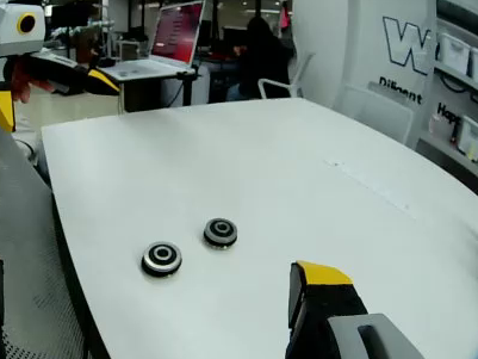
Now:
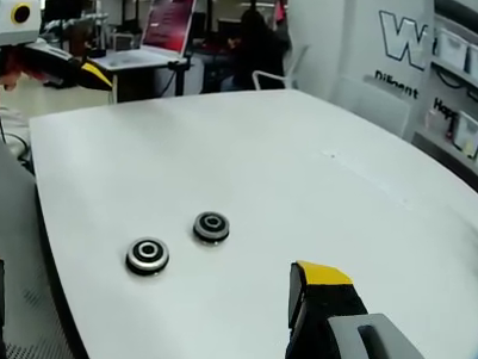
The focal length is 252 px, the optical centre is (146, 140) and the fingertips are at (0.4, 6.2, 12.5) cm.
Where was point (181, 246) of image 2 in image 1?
[193, 250]
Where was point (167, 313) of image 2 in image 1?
[180, 314]
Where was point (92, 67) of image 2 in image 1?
[99, 74]
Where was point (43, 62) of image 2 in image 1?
[49, 72]
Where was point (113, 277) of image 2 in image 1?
[130, 279]
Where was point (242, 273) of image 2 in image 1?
[250, 276]
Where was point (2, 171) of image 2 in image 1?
[15, 179]
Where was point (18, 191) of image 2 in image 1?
[31, 199]
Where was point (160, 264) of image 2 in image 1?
[173, 267]
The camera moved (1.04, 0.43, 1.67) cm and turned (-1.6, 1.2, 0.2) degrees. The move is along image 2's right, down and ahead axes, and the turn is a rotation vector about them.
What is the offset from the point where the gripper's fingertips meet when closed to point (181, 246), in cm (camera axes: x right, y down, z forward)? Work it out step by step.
Same point in image 1: (193, 250)
Lens distortion: too large to triangulate
Depth ~ 26.6 cm
Right of the camera ~ 4.0 cm
Down from the camera ~ 11.9 cm
Offset = (right, down, depth) - fingertips = (4.0, 11.9, 26.6) - (0.4, 6.2, 12.5) = (3.6, 5.7, 14.1) cm
If I closed now, would that point be between the fingertips? no
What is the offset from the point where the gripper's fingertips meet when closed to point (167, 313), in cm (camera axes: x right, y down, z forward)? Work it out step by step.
Same point in image 1: (180, 314)
Lens distortion: too large to triangulate
Depth ~ 19.0 cm
Right of the camera ~ 1.9 cm
Down from the camera ~ 15.6 cm
Offset = (right, down, depth) - fingertips = (1.9, 15.6, 19.0) - (0.4, 6.2, 12.5) = (1.5, 9.4, 6.5) cm
If I closed now, would that point be between the fingertips? no
